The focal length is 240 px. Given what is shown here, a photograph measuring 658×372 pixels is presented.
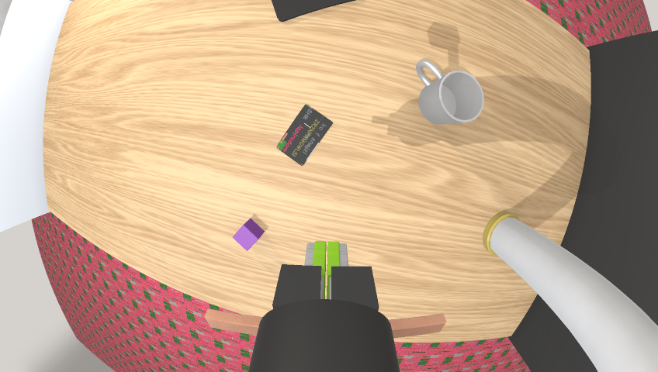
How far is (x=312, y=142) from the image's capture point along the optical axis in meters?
0.372

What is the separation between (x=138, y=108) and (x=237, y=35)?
267mm

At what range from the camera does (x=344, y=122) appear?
14.31 inches

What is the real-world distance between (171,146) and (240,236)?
223mm

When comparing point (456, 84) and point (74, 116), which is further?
point (74, 116)

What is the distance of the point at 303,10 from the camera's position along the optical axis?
319 millimetres

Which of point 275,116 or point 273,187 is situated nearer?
point 275,116

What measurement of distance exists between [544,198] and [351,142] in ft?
1.442

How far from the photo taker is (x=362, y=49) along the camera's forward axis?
1.106 ft

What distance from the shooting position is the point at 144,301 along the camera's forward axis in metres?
1.482

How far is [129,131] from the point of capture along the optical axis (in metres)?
0.385

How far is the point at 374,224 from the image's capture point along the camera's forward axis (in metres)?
0.395

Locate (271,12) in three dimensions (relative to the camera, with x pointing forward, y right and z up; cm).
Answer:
(32.9, -10.0, 30.0)

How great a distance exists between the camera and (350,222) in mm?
396

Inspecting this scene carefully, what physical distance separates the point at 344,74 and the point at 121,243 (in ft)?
2.193

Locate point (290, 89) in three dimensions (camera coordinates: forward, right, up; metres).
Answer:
(0.357, -0.061, 0.154)
